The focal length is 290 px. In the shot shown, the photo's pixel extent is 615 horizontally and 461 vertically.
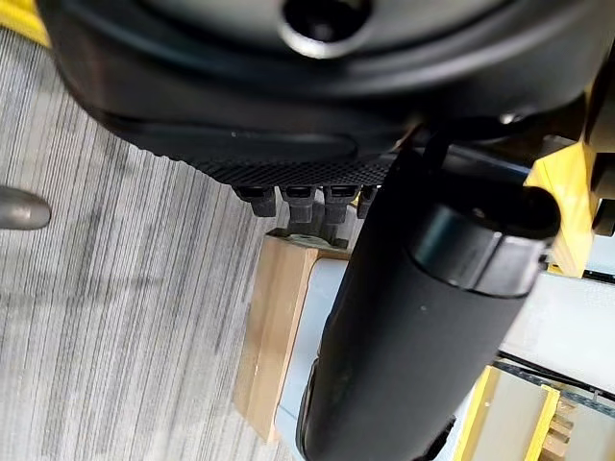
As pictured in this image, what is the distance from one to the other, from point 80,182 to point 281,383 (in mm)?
612

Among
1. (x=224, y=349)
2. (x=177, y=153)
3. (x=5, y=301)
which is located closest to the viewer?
(x=177, y=153)

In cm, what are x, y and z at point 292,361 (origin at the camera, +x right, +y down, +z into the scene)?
(-7.1, 29.4, 72.2)

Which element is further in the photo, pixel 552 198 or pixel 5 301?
pixel 5 301

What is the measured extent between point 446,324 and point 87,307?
736mm

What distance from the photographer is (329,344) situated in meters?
0.090

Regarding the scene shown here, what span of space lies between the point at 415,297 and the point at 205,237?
71.7 centimetres

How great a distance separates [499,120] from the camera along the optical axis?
5.4 cm

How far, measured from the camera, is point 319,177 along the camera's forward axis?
98 millimetres

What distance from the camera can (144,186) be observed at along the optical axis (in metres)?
0.602

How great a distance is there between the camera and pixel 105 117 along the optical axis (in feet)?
0.184

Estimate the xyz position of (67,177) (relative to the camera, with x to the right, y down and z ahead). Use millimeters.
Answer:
(-454, -118, 520)

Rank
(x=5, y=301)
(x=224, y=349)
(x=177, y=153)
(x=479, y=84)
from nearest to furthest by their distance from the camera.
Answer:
1. (x=479, y=84)
2. (x=177, y=153)
3. (x=5, y=301)
4. (x=224, y=349)

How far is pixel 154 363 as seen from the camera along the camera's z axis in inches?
27.84

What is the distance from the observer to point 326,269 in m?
0.678

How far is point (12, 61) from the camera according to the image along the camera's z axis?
0.432 m

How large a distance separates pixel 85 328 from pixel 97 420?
23.0 cm

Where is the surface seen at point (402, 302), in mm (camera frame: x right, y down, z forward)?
(18, 13, 66)

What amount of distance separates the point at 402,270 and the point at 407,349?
2.1cm

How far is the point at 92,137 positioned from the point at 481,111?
671 millimetres

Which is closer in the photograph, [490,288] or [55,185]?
[490,288]

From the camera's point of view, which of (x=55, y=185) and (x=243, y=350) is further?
(x=243, y=350)

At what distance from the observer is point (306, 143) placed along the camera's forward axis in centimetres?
6.2
